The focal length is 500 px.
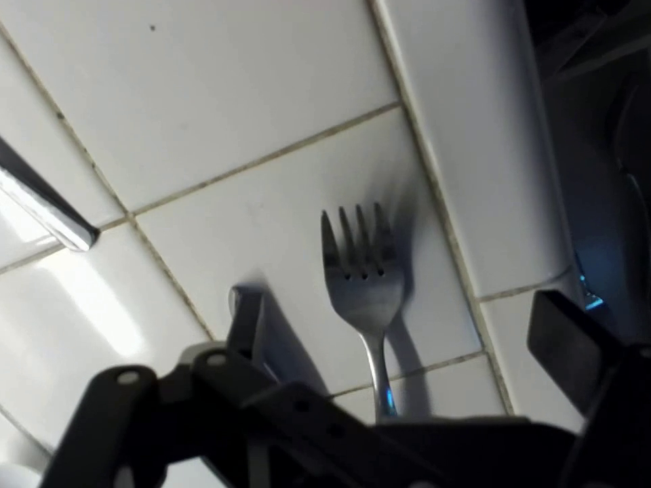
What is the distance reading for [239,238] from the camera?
181 millimetres

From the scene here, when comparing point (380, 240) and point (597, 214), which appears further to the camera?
point (597, 214)

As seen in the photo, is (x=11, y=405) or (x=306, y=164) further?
(x=11, y=405)

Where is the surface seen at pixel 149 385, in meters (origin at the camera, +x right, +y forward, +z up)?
(-0.037, 0.103, -0.030)

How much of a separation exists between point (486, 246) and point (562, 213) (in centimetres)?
3.0

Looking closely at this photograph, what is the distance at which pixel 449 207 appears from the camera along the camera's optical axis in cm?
17.5

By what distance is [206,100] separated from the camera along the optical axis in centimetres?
15.7

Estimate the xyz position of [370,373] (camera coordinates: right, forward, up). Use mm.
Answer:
(19, 212, -55)

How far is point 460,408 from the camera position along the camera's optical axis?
22.2 centimetres

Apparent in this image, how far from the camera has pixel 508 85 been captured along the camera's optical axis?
155 millimetres

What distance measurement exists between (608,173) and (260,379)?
32.4cm

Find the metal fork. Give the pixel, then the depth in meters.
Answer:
(366,292), 0.178 meters

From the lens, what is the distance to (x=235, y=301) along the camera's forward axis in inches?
7.49

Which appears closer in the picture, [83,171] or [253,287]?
[83,171]

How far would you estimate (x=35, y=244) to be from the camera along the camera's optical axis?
182 millimetres

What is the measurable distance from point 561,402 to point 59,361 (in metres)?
0.217

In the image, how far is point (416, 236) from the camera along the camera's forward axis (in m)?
0.180

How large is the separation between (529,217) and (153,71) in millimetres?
134
